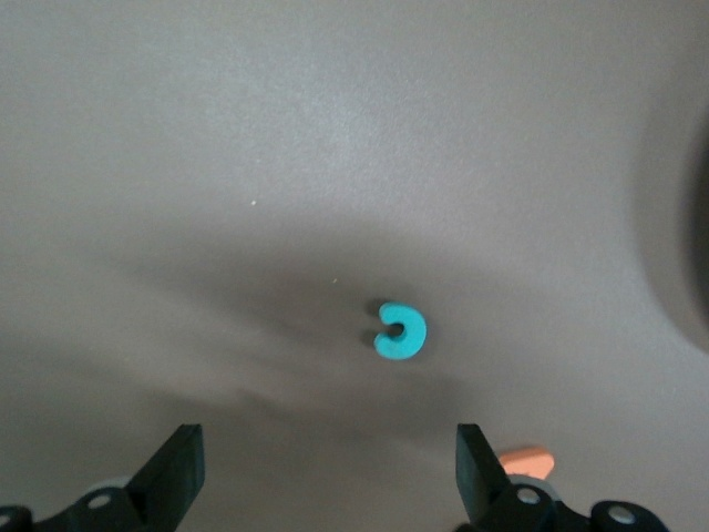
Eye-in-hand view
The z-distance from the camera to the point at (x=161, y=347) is 19 cm.
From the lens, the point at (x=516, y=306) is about 20 cm away.
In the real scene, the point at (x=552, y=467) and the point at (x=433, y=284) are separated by 11 cm, point to point.
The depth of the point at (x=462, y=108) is 18 cm.
